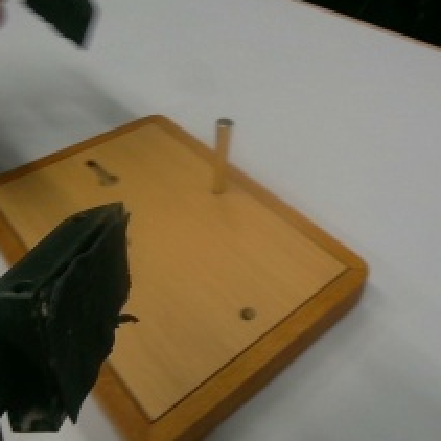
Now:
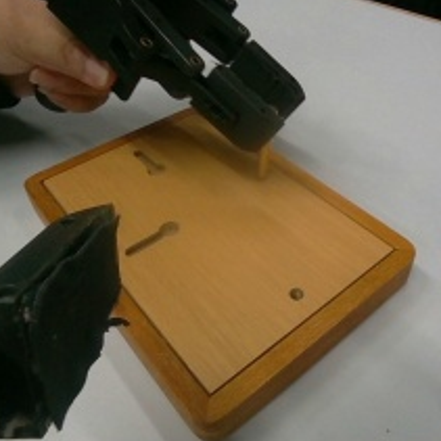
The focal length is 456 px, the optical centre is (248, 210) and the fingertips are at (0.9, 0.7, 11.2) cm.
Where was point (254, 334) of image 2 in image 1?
[201, 356]
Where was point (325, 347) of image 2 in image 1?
[274, 370]
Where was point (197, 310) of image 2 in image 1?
[143, 331]
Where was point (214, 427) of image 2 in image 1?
out of view
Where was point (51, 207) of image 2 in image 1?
out of view
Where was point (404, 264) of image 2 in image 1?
[357, 283]
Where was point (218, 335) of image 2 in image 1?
[164, 358]
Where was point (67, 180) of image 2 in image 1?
[14, 190]
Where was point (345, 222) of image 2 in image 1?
[300, 240]
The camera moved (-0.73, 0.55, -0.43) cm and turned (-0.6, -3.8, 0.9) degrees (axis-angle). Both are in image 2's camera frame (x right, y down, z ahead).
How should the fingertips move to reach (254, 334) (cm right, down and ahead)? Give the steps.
Match in image 1: (201, 356)
Lens distortion: small
Corrected for the turn = (201, 356) rotated by (0.6, 3.8, -0.9) degrees = (234, 351)
Disparity in x = 234 - 254 = -20 px
Pixels from centre = 234 - 248 = -14 px
Depth = (focal length * move right - pixels from centre * move ahead) / disparity = (456 * (-0.73) - (-14) * (-0.43)) / (-20) = (-332.88 - 6.02) / (-20) = -338.9 / (-20) = 16.9 cm
Right of the camera = (x - centre x) * depth / focal length = (254 - 248) * 16.9 / 456 = 0.2 cm
Down from the camera = (y - centre y) * depth / focal length = (334 - 210) * 16.9 / 456 = 4.6 cm
Offset = (right, down, depth) - fingertips = (0.2, 4.6, 16.9) - (0.9, 0.7, 11.2) = (-0.7, 3.9, 5.7) cm
Between the fingers? no
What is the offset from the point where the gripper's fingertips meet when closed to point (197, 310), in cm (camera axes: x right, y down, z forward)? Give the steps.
Match in image 1: (143, 331)
Lens distortion: small
Corrected for the turn = (143, 331) rotated by (0.6, 3.8, -0.9) degrees = (176, 326)
Disparity in x = 176 - 197 = -21 px
Pixels from centre = 176 - 248 = -72 px
Depth = (focal length * move right - pixels from centre * move ahead) / disparity = (456 * (-0.73) - (-72) * (-0.43)) / (-21) = (-332.88 - 30.96) / (-21) = -363.84 / (-21) = 17.3 cm
Right of the camera = (x - centre x) * depth / focal length = (197 - 248) * 17.3 / 456 = -1.9 cm
Down from the camera = (y - centre y) * depth / focal length = (310 - 210) * 17.3 / 456 = 3.8 cm
Offset = (right, down, depth) - fingertips = (-1.9, 3.8, 17.3) - (0.9, 0.7, 11.2) = (-2.8, 3.1, 6.1) cm
Between the fingers? no
